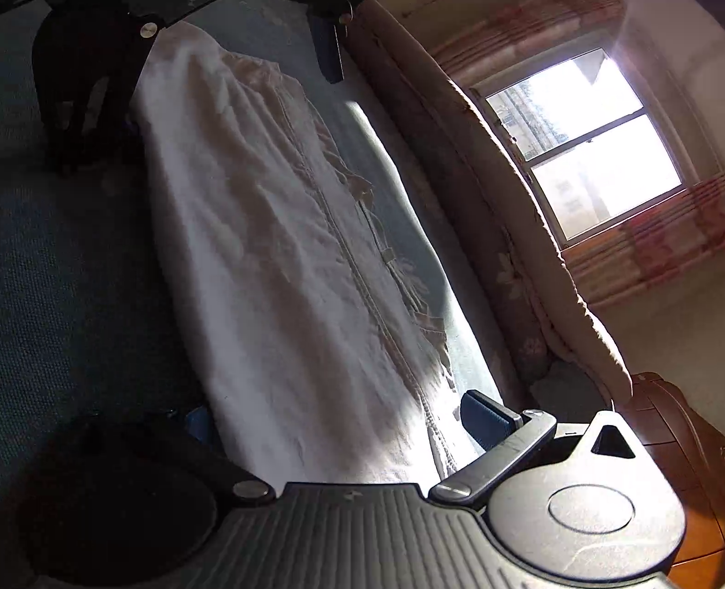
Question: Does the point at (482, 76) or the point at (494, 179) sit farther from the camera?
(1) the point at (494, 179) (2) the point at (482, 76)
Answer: (2)

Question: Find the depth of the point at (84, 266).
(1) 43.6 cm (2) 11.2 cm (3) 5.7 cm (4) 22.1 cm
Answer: (2)

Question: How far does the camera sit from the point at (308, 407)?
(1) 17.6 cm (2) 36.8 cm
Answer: (1)

